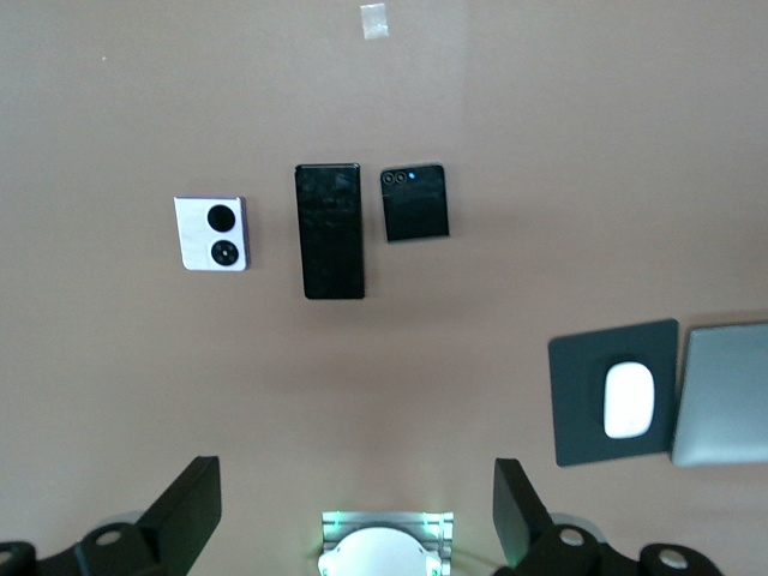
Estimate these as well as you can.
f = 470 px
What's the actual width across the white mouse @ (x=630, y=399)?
6.3 cm
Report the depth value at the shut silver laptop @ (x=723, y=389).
59.9 cm
